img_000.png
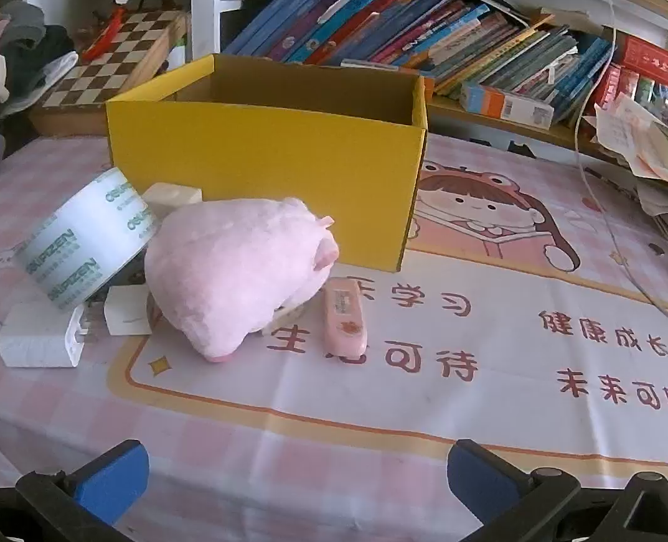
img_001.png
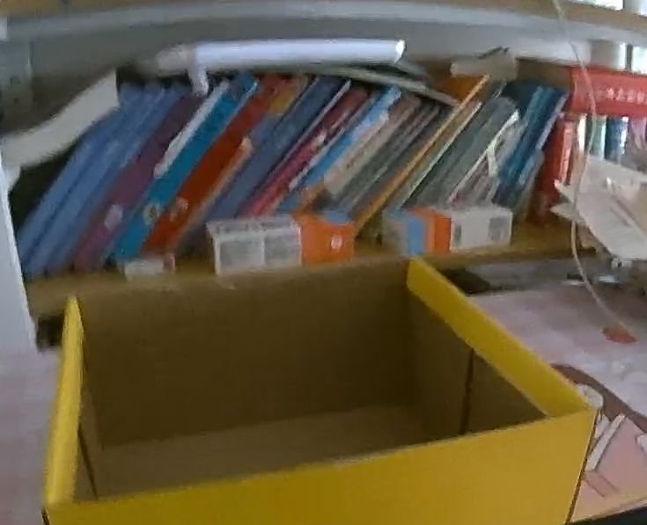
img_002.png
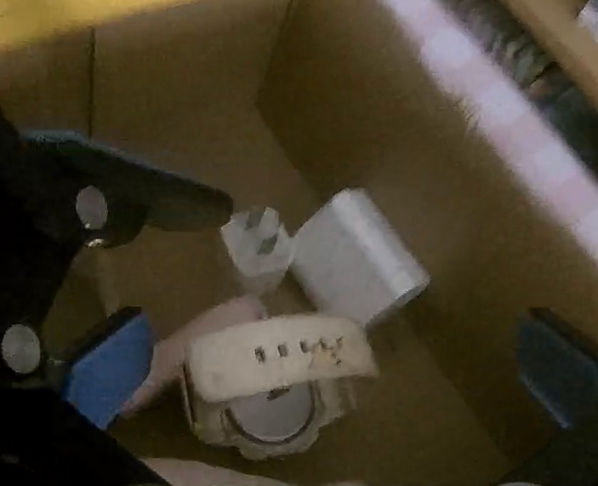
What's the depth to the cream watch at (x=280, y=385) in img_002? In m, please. Approx. 0.179 meters
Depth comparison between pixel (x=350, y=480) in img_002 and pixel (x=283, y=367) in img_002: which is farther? Pixel (x=350, y=480) in img_002
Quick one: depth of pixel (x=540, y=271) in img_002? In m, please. Approx. 0.209 meters
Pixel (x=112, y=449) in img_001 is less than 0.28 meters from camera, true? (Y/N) N
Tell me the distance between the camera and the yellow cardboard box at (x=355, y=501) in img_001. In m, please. Approx. 0.245 meters
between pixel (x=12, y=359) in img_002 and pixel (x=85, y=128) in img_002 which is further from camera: Pixel (x=85, y=128) in img_002
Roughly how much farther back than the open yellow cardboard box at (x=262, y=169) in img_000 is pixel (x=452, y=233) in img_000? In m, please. Approx. 0.101 meters
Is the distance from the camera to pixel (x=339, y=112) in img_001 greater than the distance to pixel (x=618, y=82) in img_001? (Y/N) N
